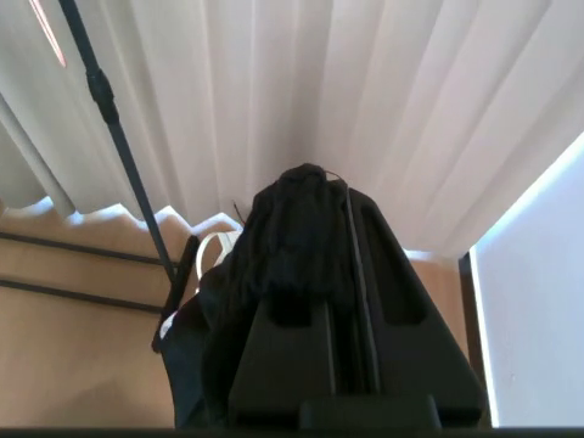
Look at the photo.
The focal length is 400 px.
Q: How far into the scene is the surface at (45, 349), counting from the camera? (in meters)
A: 1.200 meters
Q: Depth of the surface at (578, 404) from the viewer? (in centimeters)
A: 82.1 centimeters
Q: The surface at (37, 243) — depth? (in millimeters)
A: 1387 millimeters
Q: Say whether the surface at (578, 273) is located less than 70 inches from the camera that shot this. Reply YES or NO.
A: YES
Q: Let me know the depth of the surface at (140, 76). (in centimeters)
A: 96.1 centimeters
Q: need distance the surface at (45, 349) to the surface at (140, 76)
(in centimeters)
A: 86.1 centimeters
